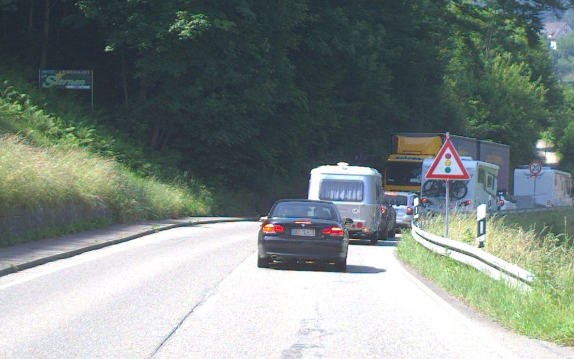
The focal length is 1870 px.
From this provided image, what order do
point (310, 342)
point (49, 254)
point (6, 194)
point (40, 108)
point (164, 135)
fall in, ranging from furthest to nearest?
point (164, 135) → point (40, 108) → point (6, 194) → point (49, 254) → point (310, 342)

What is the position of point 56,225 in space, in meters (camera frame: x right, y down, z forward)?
(-5.62, 1.12, 45.72)

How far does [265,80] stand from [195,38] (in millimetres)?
4372

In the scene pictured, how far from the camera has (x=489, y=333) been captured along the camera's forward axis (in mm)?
20153

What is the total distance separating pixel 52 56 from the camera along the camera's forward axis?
249 ft

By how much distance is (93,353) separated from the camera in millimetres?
16939

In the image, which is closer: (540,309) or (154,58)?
(540,309)

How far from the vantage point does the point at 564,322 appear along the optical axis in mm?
19400

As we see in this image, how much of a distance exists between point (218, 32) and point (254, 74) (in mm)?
2124

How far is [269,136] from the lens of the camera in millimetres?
74367

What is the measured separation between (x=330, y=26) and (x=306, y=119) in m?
5.04

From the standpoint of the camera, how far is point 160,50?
7074 cm

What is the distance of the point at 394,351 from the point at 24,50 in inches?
2372

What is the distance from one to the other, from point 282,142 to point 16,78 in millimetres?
11532

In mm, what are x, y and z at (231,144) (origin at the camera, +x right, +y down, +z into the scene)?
(-2203, -1353, 73678)

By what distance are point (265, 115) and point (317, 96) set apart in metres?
3.14

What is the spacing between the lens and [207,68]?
7232 cm

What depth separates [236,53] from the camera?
7340 cm

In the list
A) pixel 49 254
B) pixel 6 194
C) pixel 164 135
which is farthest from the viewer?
pixel 164 135

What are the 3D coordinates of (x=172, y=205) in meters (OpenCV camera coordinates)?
(-3.93, 0.88, 64.25)

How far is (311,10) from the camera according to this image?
2982 inches

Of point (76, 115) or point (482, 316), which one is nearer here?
point (482, 316)

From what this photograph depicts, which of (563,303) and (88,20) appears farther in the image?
(88,20)
